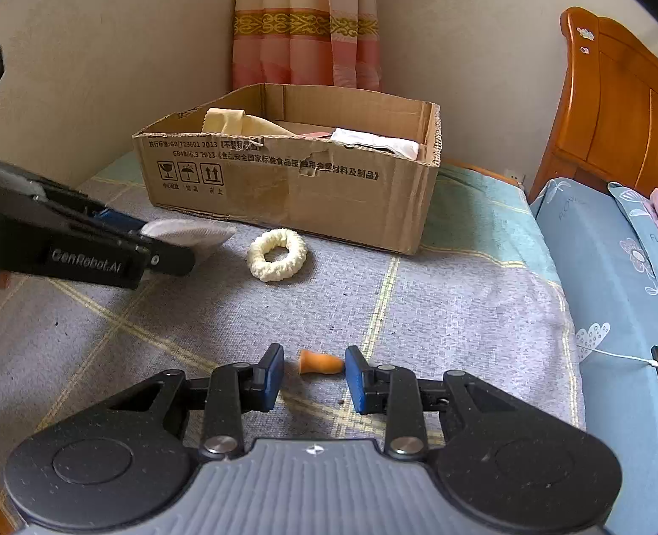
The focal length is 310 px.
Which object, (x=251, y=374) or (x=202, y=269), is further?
(x=202, y=269)

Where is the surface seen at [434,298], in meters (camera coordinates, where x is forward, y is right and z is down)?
(0.202, 0.071, 0.020)

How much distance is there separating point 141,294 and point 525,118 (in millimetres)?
1164

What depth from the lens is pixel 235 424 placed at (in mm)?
62

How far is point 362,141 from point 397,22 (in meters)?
0.785

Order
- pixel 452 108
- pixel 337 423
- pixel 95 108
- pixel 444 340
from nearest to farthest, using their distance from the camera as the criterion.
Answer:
pixel 337 423 → pixel 444 340 → pixel 95 108 → pixel 452 108

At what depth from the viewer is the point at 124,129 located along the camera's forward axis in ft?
1.278

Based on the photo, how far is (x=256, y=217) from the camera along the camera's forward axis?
0.244m

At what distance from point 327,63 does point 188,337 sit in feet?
2.166

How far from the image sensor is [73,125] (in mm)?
289

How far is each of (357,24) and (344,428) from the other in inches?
32.34

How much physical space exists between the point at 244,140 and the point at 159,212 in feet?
0.409

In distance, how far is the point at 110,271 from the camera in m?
0.104

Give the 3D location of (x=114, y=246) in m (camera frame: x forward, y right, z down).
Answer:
(0.105, -0.086, -0.009)

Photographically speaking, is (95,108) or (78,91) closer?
(78,91)

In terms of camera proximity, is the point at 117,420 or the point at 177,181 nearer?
the point at 117,420

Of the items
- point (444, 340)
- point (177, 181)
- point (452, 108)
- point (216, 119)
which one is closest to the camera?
point (444, 340)

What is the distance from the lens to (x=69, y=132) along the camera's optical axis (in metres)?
0.287

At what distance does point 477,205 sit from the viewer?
300 millimetres

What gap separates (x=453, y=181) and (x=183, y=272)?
30.1cm

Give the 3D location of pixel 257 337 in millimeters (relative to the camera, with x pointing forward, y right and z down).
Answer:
(175, -41, 40)

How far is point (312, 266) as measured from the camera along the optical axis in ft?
0.721

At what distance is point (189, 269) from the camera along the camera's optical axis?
18.0cm
